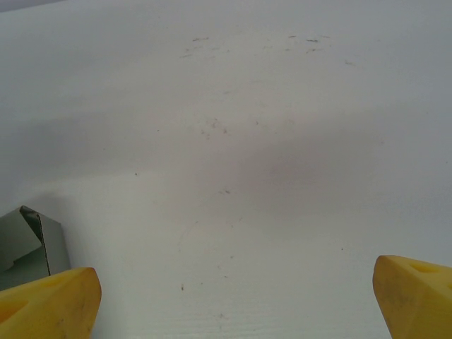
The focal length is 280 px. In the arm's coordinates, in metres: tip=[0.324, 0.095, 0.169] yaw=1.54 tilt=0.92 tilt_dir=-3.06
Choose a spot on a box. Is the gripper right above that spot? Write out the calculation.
Box: at (27, 244)
Going straight down, the gripper lands at: (258, 292)
Error right in the picture ≈ -0.213 m
Error up in the picture ≈ 0.042 m
Picture right, in the arm's axes = (cos(yaw), sin(yaw)) = (cos(1.54), sin(1.54)) = (0.031, 1.000)
Picture up, in the arm's axes = (-sin(yaw), cos(yaw)) = (-1.000, 0.031)
Move = error right × picture right + error up × picture up = -0.213 × (0.031, 1.000) + 0.042 × (-1.000, 0.031) = (-0.049, -0.212) m
New position = tip + move = (0.324, 0.095) + (-0.049, -0.212) = (0.275, -0.117) m
Length of the move = √((-0.049)² + (-0.212)²) = 0.218 m
Lined up (within 0.02 m)? 0.218 ≥ 0.02, so no
